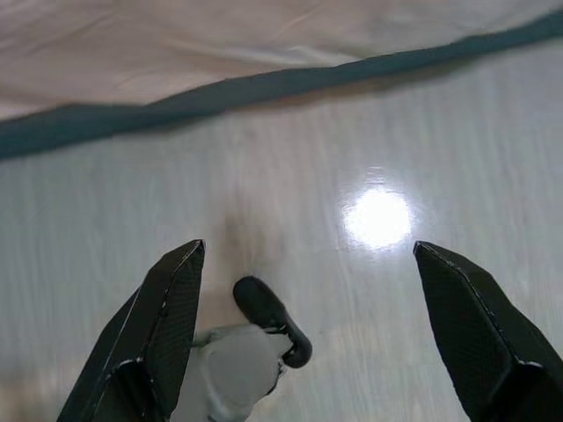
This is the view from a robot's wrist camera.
<question>If you measured straight from pixel (x=104, y=192) to pixel (x=515, y=111) with a ruler, what would you get?
A. 36.7 cm
B. 78.9 cm
C. 53.8 cm</question>
<answer>B</answer>
<question>If you measured straight from pixel (x=399, y=130) to pixel (x=369, y=133) with a ruler, what would you get?
A. 2.9 cm
B. 10.0 cm
C. 18.6 cm
D. 5.4 cm</question>
<answer>D</answer>
<question>If you measured straight from pixel (x=105, y=28) to pixel (x=283, y=221) with a ruler, what would you get?
A. 82.5 cm
B. 40.8 cm</question>
<answer>B</answer>
<question>the depth at pixel (x=283, y=221)?
A. 65.0 cm
B. 119.2 cm</question>
<answer>A</answer>
<question>Tell me the distance from the viewpoint to pixel (x=177, y=62).
A. 40.0 cm
B. 69.0 cm</question>
<answer>A</answer>
<question>What distance is pixel (x=399, y=130) from the camera at?
A. 139.8 cm
B. 30.8 cm
C. 14.4 cm
D. 65.6 cm</question>
<answer>D</answer>
<question>Depth of pixel (x=104, y=192) from the viewer?
A. 70.0 cm
B. 144.7 cm</question>
<answer>A</answer>
<question>depth from camera for pixel (x=369, y=133)
A. 66.1 cm
B. 23.8 cm
C. 39.7 cm</question>
<answer>A</answer>
